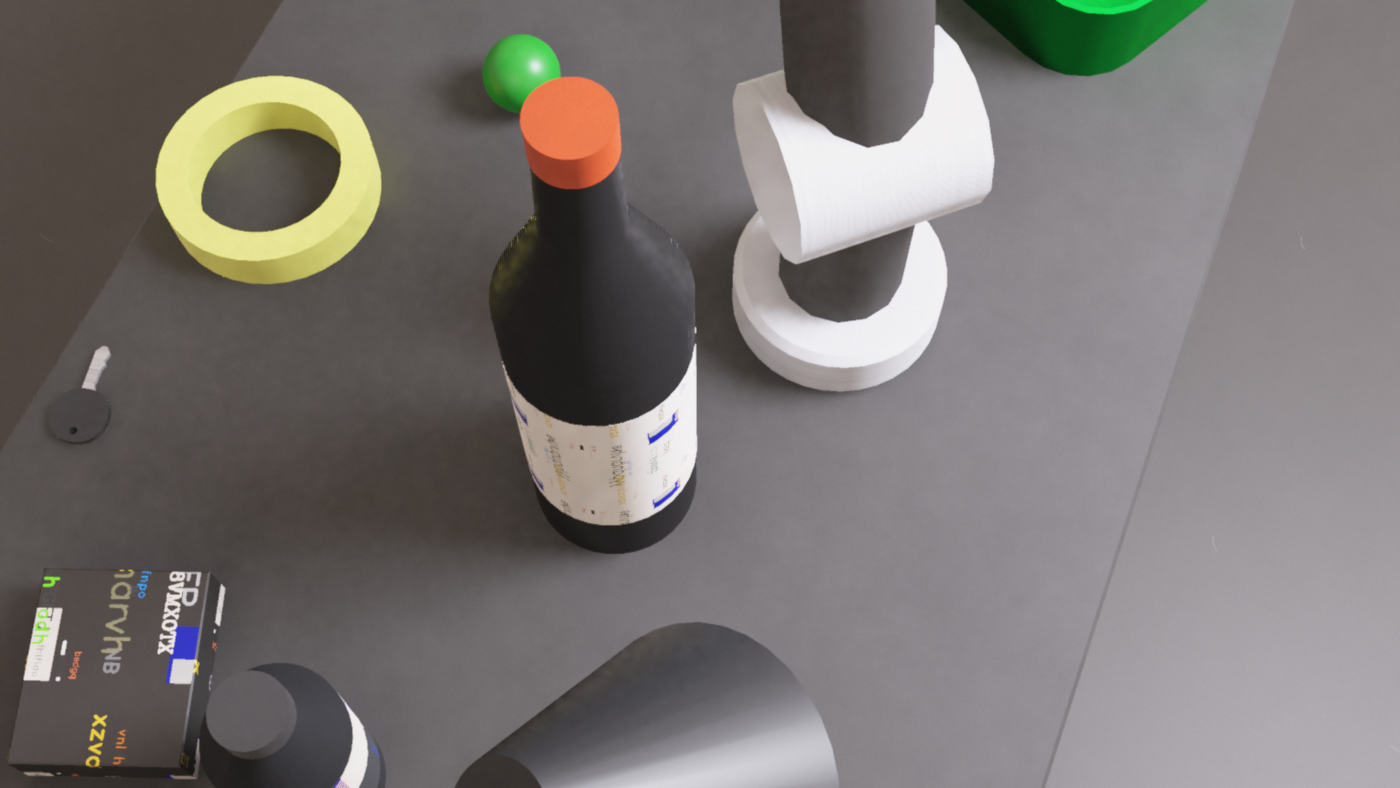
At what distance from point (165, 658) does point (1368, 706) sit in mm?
1022

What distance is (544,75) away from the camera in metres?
0.833

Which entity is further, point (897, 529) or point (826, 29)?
point (897, 529)

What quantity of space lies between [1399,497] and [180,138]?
3.544ft

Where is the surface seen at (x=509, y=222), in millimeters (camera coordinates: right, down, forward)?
(-96, -87, 835)

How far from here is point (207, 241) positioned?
2.635ft

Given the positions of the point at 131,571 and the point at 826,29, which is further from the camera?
the point at 131,571

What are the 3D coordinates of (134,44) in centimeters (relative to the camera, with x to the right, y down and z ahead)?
(-55.8, -34.5, 163.0)

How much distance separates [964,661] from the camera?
0.742 meters

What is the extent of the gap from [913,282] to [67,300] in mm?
1000

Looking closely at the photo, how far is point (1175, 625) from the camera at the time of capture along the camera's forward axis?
4.551 ft

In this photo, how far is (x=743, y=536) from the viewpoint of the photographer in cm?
76.6

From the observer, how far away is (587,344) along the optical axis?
0.579 meters

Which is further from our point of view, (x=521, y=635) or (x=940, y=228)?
(x=940, y=228)

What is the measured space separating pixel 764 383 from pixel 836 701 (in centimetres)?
15.8

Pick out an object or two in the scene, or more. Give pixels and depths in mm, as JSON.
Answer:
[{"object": "bottle", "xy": [596, 334], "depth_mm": 576}, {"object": "key", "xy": [83, 407], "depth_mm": 790}]

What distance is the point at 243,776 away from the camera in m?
0.619

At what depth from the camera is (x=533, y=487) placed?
0.776 m
